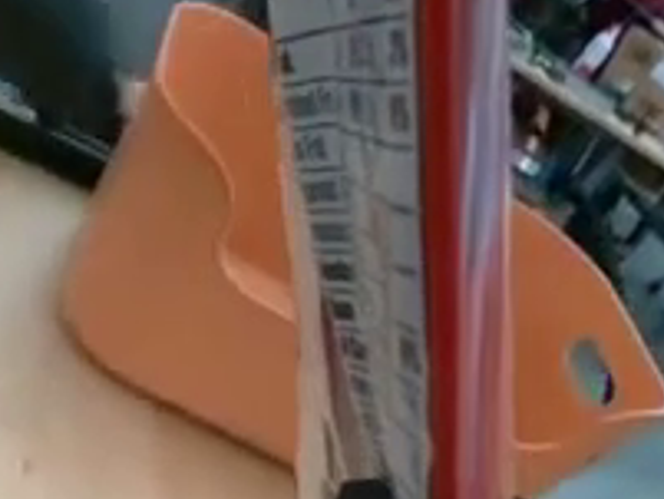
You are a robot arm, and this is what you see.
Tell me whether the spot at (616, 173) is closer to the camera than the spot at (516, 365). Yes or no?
no

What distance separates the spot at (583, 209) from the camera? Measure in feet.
approximately 12.0 ft

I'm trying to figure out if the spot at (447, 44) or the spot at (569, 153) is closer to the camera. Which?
the spot at (447, 44)

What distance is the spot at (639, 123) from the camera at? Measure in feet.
approximately 11.5 ft

